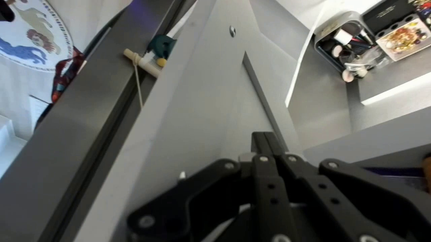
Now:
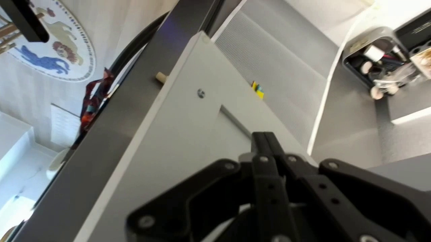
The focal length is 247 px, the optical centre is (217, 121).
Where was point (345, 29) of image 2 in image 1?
[315, 13]
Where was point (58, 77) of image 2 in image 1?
[35, 67]
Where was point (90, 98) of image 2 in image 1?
[60, 77]
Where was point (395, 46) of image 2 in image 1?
[362, 30]
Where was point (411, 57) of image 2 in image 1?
[377, 41]
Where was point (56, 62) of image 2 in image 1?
[32, 51]
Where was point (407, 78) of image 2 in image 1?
[374, 61]
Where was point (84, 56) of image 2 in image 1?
[61, 45]
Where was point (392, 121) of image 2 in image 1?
[362, 102]
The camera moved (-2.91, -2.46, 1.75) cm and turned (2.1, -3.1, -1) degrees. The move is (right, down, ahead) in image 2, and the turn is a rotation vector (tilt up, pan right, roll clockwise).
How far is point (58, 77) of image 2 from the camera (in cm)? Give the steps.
In image 1: (35, 67)
Lens distortion: small
Corrected for the turn = (35, 67) rotated by (-2.1, 3.1, 1) degrees = (57, 75)
Shift in y = 75 - 77 = -2 px, too small to triangulate
Depth ≈ 297.1 cm
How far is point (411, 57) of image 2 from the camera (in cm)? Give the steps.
In image 1: (377, 41)
Lens distortion: small
Corrected for the turn = (377, 41) rotated by (-2.1, 3.1, 1) degrees = (396, 51)
Shift in x = 396 - 411 = -15 px
Pixels from centre = 396 - 217 = 179 px
Depth = (focal length × move right - pixels from centre × move ahead) / shift = (247 × (-2.91) - 179 × 1.75) / (-15) = (-718.77 - 313.25) / (-15) = -1032.02 / (-15) = 68.8 cm
